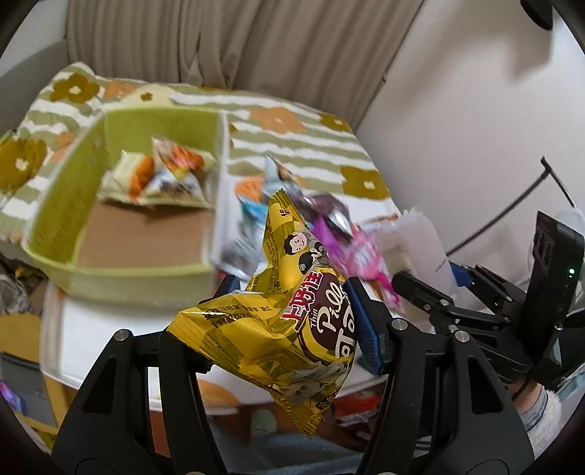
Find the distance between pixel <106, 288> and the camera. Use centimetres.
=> 18.1 cm
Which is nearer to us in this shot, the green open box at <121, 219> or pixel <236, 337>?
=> pixel <236, 337>
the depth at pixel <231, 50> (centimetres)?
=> 97.6 cm
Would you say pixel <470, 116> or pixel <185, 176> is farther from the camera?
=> pixel <470, 116>
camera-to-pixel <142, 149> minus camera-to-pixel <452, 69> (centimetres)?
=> -33.1 cm
